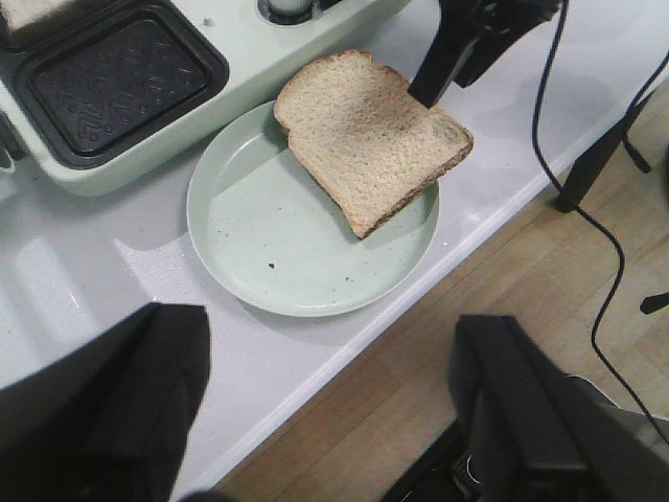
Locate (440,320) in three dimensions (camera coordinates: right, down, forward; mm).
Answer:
(232, 205, 1135)

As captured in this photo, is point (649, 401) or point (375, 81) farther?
point (649, 401)

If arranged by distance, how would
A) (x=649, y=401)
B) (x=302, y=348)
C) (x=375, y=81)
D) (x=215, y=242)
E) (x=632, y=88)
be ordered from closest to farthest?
(x=302, y=348)
(x=215, y=242)
(x=375, y=81)
(x=632, y=88)
(x=649, y=401)

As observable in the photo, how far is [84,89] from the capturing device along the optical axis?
0.379 m

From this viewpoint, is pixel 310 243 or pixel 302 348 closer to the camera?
pixel 302 348

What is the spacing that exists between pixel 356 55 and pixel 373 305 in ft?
0.650

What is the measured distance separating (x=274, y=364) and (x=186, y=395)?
25.5 centimetres

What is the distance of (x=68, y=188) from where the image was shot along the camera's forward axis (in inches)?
13.78

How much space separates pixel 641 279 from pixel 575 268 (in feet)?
0.462

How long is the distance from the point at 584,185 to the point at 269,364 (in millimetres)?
990

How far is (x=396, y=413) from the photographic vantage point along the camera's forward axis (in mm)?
1055

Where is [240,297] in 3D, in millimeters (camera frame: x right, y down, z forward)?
(-64, 47, 346)

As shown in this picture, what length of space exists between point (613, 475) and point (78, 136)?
0.374m

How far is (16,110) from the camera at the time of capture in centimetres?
36.5

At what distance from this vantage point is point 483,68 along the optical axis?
348mm

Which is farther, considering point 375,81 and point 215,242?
point 375,81

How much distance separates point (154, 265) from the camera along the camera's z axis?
378 millimetres

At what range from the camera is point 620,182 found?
1.255 meters

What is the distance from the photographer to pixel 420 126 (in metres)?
0.380

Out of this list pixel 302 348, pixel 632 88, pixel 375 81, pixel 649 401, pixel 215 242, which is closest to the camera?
pixel 302 348

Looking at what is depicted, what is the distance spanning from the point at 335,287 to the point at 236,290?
0.223ft

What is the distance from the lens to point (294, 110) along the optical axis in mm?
396

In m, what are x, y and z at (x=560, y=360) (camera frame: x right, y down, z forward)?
(0.472, 0.278, 1.081)
